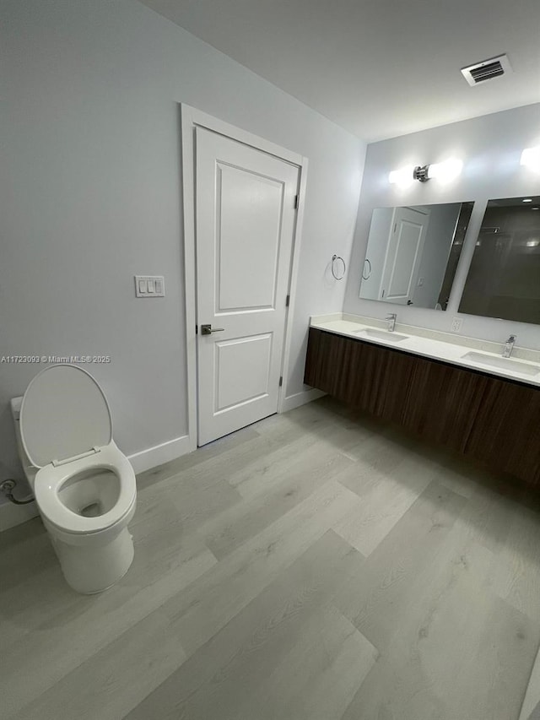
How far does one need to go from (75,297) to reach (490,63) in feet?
7.52

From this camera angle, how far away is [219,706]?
0.89m

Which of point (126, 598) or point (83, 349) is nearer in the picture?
point (126, 598)

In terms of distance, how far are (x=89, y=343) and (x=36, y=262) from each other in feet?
1.32

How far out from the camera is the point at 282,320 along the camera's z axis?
2.28 m

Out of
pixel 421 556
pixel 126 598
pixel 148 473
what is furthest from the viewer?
pixel 148 473

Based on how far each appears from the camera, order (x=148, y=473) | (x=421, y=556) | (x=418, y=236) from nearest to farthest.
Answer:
(x=421, y=556) < (x=148, y=473) < (x=418, y=236)

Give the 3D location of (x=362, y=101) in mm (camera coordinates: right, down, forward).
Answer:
(586, -1636, 1794)

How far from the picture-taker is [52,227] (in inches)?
47.6

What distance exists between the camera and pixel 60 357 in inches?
53.6

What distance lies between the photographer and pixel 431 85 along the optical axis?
158cm

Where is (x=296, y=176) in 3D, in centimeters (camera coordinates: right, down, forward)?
(19, -128, 199)

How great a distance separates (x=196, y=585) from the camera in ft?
3.97

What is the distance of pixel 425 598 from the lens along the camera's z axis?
122cm

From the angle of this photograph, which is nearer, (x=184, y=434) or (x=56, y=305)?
(x=56, y=305)

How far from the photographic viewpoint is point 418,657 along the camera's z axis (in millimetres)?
1032

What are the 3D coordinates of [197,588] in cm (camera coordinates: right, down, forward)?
(-31, 97, 120)

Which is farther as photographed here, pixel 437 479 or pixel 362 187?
pixel 362 187

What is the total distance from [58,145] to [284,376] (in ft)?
6.39

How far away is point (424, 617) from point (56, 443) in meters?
1.74

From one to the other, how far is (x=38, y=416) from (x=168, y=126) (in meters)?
1.50

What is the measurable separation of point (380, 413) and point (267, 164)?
189 centimetres

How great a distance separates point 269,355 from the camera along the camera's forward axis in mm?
2307
